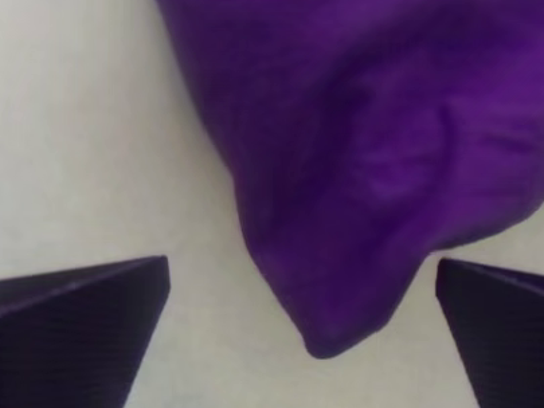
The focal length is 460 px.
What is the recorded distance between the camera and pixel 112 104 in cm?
17.3

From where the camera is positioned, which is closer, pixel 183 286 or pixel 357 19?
pixel 357 19

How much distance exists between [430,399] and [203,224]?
166mm

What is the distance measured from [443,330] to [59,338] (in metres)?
0.21

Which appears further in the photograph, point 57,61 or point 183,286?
point 183,286

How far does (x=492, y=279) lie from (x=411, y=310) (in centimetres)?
14.7

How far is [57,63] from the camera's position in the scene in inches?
6.50

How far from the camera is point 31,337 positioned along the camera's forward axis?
0.200 ft

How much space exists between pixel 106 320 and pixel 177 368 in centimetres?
13.5

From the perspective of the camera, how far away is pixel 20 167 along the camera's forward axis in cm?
17.2

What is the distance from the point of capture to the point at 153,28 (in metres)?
0.17

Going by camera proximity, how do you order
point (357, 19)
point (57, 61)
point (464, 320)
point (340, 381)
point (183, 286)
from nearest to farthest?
point (464, 320) < point (357, 19) < point (57, 61) < point (183, 286) < point (340, 381)

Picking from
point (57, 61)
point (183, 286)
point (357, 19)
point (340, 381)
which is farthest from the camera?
point (340, 381)

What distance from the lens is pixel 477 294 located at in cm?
8.9

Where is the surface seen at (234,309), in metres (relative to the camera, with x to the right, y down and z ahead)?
(-0.017, 0.047, 0.204)

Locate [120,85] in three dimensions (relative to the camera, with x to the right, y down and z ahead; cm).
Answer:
(-6.0, -4.6, 17.2)

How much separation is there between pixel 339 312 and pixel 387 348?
10.5 centimetres

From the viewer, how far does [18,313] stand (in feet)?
0.19

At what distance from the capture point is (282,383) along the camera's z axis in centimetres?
21.9

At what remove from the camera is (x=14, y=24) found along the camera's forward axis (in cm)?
15.7

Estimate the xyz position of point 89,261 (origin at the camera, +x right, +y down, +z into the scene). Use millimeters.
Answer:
(-78, 26, 187)

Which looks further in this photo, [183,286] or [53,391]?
[183,286]

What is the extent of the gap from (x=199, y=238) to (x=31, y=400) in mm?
133
